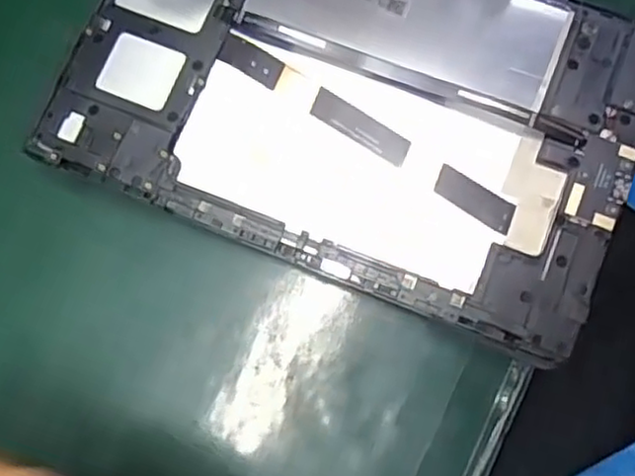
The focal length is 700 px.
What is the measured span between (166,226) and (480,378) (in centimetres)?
15.0

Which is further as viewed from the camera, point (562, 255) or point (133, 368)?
point (133, 368)

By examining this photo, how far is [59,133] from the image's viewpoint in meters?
0.308

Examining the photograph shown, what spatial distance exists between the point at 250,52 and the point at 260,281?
0.100m

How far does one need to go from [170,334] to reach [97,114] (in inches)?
3.89

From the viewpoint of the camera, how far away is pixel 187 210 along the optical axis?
297mm

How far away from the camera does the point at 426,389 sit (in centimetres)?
29.8

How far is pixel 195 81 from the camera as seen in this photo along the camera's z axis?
303 mm

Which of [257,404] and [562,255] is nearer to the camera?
[562,255]

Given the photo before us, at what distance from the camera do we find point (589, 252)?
27.5 cm

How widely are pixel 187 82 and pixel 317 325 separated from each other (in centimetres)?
11.8

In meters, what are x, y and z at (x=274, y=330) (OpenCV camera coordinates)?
(-0.018, 0.039, 0.309)

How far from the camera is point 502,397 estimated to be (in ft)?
0.973

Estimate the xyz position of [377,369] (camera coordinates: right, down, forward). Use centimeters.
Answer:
(2.6, 5.6, 30.2)

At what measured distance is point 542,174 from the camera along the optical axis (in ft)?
0.932

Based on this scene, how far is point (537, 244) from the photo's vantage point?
0.916 ft

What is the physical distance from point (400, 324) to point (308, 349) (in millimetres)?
41

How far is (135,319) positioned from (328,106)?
12.3 centimetres

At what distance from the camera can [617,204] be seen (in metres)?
0.275

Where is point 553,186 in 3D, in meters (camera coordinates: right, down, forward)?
(0.098, -0.021, 0.282)
